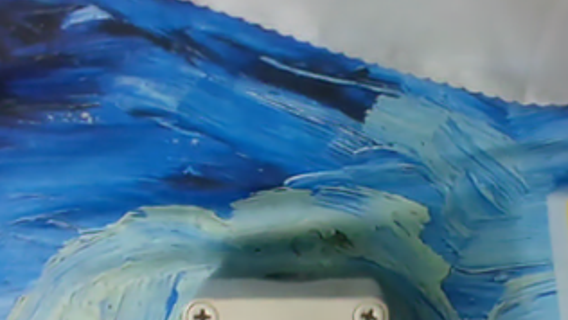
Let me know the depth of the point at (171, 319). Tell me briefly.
37.2 centimetres.
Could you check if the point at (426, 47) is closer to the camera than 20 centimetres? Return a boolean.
False
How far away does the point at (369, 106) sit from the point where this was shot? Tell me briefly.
It's about 36.6 centimetres away.
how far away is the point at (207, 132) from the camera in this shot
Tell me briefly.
Somewhere near 36.8 centimetres.
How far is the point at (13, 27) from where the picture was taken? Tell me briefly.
Somewhere near 37.0 centimetres.
